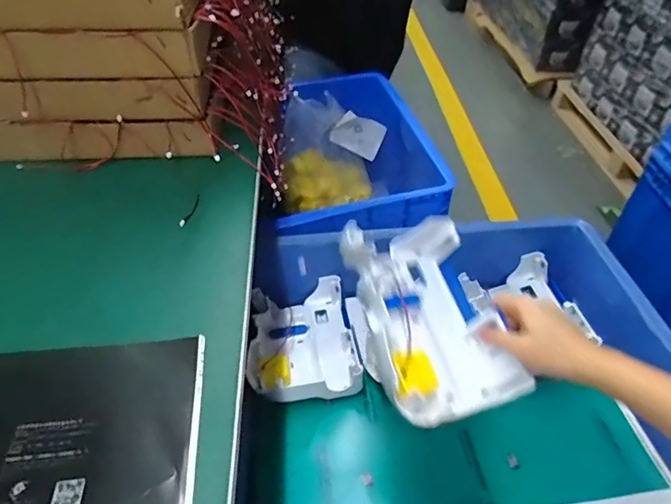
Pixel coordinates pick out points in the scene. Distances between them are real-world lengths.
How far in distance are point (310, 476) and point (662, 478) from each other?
16.06 inches

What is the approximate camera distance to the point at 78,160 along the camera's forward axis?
0.520 metres

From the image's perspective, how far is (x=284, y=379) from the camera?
2.065ft

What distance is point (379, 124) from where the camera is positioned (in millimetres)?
972

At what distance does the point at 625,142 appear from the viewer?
67.38 inches

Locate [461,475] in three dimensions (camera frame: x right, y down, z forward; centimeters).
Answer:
(14.7, 26.2, 57.3)

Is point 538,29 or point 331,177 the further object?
point 538,29

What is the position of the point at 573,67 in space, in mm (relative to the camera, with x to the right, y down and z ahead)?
(991, -766, 2030)

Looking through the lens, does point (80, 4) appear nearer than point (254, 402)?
Yes

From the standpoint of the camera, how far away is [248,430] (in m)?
0.589

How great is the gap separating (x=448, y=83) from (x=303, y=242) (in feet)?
5.823

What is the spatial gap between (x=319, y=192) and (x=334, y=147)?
10.4 centimetres

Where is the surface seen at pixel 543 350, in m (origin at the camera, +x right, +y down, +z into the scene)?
(0.178, 0.084, 0.418)

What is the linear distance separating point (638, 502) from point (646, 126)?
4.687 feet

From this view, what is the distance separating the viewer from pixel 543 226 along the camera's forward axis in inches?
29.62

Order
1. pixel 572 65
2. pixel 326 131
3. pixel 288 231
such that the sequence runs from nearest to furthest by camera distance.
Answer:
pixel 288 231 < pixel 326 131 < pixel 572 65

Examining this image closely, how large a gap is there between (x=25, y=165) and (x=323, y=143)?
0.584 meters

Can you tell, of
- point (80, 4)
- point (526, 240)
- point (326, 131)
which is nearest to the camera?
point (80, 4)

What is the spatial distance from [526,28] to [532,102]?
0.355 meters

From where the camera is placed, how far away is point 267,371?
63.1cm

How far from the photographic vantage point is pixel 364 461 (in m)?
0.600

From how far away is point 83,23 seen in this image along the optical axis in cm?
43.4

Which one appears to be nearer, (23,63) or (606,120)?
(23,63)
